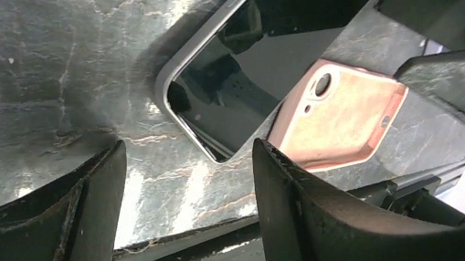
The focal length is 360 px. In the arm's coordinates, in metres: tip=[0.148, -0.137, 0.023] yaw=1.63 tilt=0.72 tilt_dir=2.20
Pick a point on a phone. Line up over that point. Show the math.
Phone: pixel (233, 73)
Where the gripper would land: (163, 128)
Offset right in the picture ≈ 0.031 m
Offset up in the picture ≈ 0.022 m
Picture right, in the arm's axes = (cos(yaw), sin(yaw)) = (cos(1.63), sin(1.63)) = (-0.059, 0.998)
Picture up, in the arm's axes = (-sin(yaw), cos(yaw)) = (-0.998, -0.059)
Move = offset right × picture right + offset up × picture up = 0.031 × (-0.059, 0.998) + 0.022 × (-0.998, -0.059) = (-0.024, 0.030) m
New position = tip + move = (0.148, -0.137) + (-0.024, 0.030) = (0.124, -0.107) m
Distance to move = √((-0.024)² + 0.030²) = 0.038 m
Lined up to begin with (within 0.02 m)? 0.038 ≥ 0.02, so no
